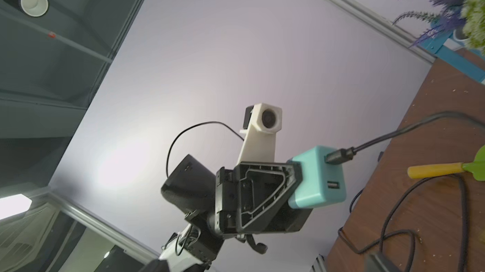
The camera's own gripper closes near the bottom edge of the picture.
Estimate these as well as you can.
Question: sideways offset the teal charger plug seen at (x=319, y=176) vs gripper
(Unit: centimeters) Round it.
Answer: 4 centimeters to the right.

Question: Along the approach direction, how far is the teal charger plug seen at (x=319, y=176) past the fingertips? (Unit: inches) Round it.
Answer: 3 inches.

